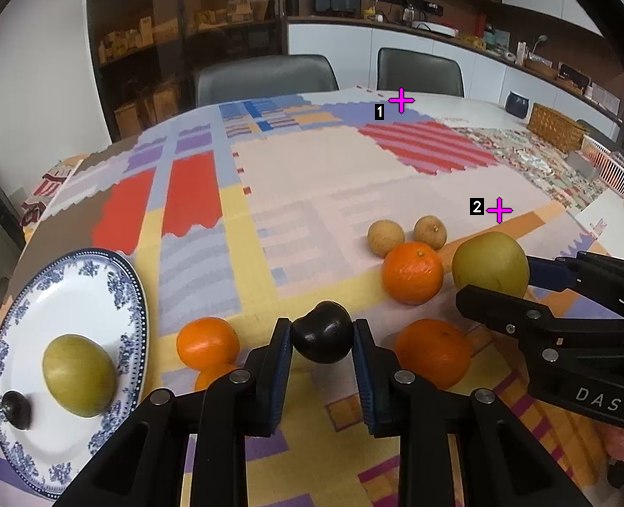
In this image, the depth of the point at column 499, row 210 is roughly 24 cm.
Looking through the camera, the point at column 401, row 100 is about 54 cm away.
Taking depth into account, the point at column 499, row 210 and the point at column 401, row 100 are 43 cm apart.
